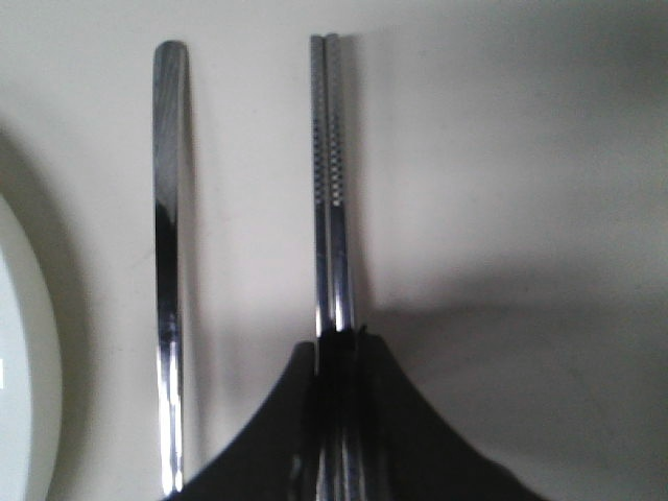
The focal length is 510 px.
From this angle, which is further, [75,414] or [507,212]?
[75,414]

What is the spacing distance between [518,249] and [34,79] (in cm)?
14.9

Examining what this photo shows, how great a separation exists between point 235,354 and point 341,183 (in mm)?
56

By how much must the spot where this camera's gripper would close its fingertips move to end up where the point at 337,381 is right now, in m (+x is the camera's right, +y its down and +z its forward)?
(-0.001, 0.001, 0.002)

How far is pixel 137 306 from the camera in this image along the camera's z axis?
5.90 inches

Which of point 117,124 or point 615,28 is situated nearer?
point 615,28

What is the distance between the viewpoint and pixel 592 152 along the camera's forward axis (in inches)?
4.58

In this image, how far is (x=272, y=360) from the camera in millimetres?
138

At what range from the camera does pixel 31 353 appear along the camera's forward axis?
0.137 meters

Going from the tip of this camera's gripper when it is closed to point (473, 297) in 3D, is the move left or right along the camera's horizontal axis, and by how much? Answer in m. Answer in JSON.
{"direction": "right", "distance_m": 0.031}

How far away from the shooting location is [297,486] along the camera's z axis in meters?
0.066

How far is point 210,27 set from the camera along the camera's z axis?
5.62 inches

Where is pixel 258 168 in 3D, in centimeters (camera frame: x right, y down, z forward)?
(-2.0, -1.9, 13.9)

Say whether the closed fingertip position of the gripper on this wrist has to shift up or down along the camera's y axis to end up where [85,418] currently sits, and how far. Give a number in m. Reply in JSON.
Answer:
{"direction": "down", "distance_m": 0.022}

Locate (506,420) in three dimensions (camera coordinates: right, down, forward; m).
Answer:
(0.041, 0.043, 0.122)

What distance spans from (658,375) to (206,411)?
0.112 metres

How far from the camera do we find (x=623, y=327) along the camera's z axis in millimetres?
115

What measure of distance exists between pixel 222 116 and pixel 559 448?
11.8cm

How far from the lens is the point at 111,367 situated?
0.152 meters

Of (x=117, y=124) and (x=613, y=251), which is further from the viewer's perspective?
(x=117, y=124)

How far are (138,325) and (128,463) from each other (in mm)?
41

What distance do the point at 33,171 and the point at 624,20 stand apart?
6.49 inches

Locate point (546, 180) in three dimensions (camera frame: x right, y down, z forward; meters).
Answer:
(0.050, -0.013, 0.119)

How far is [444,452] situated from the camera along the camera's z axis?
71mm

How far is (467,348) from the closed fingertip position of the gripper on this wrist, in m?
0.031
